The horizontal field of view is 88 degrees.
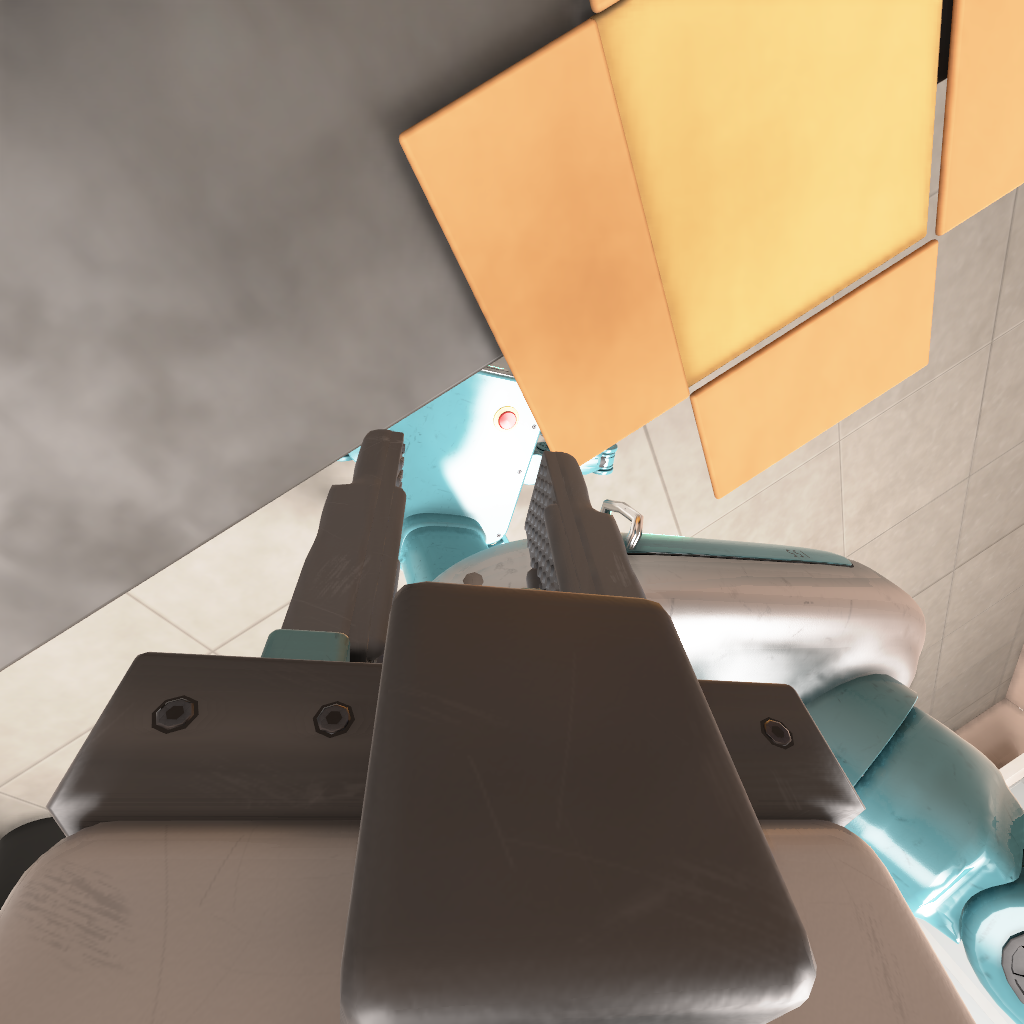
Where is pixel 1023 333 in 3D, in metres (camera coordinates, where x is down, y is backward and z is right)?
(-0.589, -1.729, 1.687)

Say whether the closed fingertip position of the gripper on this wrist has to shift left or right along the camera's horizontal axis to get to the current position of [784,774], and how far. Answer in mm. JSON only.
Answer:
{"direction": "right", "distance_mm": 49}

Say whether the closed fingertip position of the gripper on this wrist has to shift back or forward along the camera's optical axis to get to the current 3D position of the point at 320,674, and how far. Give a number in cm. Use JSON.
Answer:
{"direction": "back", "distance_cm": 8.9}

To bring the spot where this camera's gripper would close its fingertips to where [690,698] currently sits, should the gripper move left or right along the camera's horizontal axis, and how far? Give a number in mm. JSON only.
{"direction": "right", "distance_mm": 30}

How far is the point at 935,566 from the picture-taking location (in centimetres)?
234.2

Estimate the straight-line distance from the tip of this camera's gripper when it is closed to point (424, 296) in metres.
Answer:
0.077

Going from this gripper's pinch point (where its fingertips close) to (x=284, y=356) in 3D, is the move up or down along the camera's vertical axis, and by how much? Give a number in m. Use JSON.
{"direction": "up", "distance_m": 0.045}

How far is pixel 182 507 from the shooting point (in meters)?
0.196

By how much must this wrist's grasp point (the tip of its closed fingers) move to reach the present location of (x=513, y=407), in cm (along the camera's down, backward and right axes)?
(-17.2, -75.2, 1.6)

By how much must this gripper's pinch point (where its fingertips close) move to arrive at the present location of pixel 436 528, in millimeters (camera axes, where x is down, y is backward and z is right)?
(39, -772, -121)

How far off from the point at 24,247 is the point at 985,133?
1.178ft

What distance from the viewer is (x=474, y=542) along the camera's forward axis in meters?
0.927

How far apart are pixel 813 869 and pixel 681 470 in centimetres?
151.4

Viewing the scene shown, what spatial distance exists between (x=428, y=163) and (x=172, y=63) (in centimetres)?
6.8

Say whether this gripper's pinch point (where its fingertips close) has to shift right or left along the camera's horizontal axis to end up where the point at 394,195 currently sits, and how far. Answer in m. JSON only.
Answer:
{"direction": "left", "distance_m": 0.025}

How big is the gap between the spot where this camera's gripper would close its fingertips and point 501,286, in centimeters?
7.7

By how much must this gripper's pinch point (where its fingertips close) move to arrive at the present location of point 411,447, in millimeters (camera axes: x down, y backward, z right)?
(-99, -724, -156)

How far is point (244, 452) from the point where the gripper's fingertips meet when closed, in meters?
0.094

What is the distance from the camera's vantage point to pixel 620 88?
17.3 centimetres

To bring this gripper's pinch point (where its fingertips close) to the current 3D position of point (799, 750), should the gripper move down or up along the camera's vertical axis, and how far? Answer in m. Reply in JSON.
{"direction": "down", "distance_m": 0.043}
